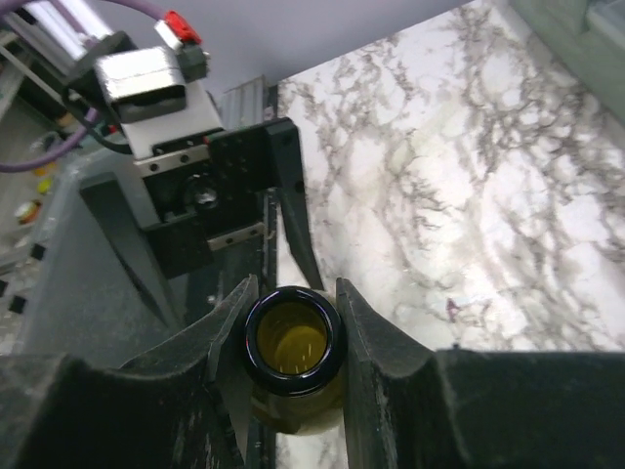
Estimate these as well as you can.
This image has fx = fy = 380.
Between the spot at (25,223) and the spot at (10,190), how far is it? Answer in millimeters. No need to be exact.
That's roughly 290 millimeters.
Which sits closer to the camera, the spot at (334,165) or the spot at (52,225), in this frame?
Should be the spot at (334,165).
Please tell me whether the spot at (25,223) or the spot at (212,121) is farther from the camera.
Farther: the spot at (25,223)
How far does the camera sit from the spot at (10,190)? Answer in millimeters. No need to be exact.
That's 2269 millimeters.
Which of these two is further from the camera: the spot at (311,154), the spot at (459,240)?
the spot at (311,154)
